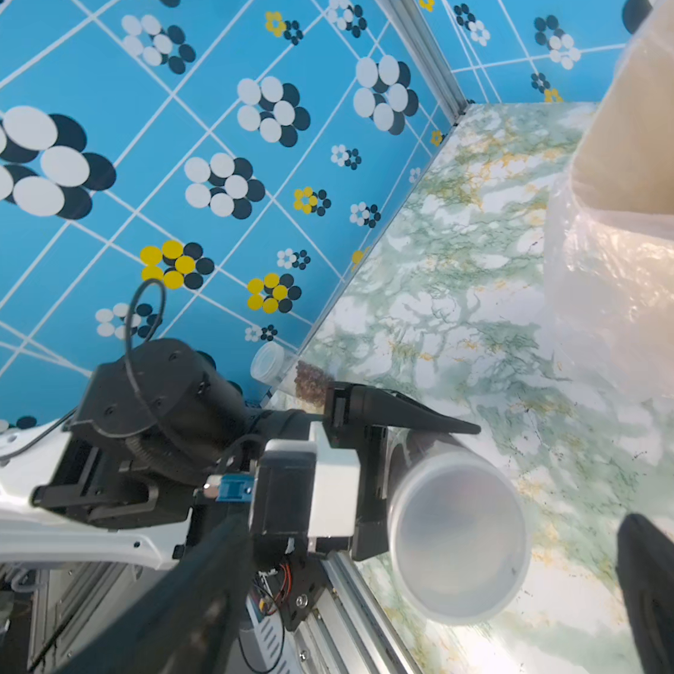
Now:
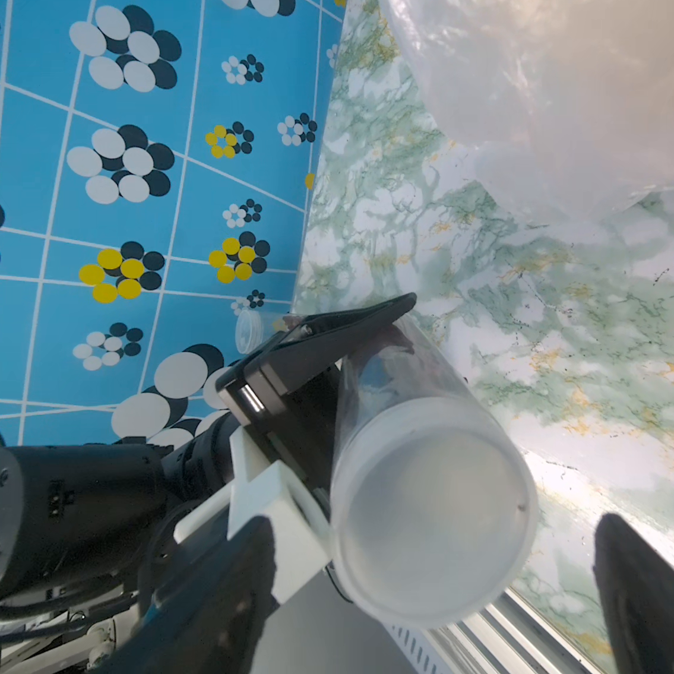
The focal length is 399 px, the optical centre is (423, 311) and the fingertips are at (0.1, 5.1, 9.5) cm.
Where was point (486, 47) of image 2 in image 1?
[613, 291]
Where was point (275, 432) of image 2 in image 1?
[338, 438]
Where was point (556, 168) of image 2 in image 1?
[622, 364]
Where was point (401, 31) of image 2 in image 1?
[558, 256]
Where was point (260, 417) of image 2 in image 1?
[337, 424]
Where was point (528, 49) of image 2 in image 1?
[638, 305]
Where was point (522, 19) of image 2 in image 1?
[644, 294]
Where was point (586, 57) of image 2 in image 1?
[669, 325]
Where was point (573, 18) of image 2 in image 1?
[670, 308]
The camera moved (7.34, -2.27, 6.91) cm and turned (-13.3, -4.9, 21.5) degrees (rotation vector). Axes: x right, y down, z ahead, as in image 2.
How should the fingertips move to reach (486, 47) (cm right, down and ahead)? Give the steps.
In image 1: (613, 291)
Lens distortion: small
With the camera's turn undone = (613, 291) rotated by (13.3, 4.9, -21.5) degrees = (628, 110)
Disparity in x = 628 - 486 = 142 px
Pixels from centre = 628 - 423 = 205 px
Depth = (focal length * move right - pixels from centre * move ahead) / disparity = (399 * 7.34 - 205 * 6.91) / 142 = (2928.66 - 1416.55) / 142 = 1512.11 / 142 = 10.6 cm
Right of the camera ≈ 1.7 cm
Down from the camera ≈ -6.6 cm
Offset = (right, down, depth) - fingertips = (1.7, -6.6, 10.6) - (0.1, 5.1, 9.5) = (1.6, -11.7, 1.1) cm
Between the fingers? no
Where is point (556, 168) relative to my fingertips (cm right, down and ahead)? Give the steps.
In image 1: (622, 364)
Lens distortion: small
With the camera's turn undone = (622, 364) rotated by (13.3, 4.9, -21.5) degrees = (658, 185)
Disparity in x = 658 - 556 = 102 px
Pixels from centre = 658 - 423 = 235 px
Depth = (focal length * move right - pixels from centre * move ahead) / disparity = (399 * 7.34 - 235 * 6.91) / 102 = (2928.66 - 1623.85) / 102 = 1304.81 / 102 = 12.8 cm
Right of the camera ≈ 4.2 cm
Down from the camera ≈ -4.3 cm
Offset = (right, down, depth) - fingertips = (4.2, -4.3, 12.8) - (0.1, 5.1, 9.5) = (4.1, -9.4, 3.3) cm
Between the fingers? no
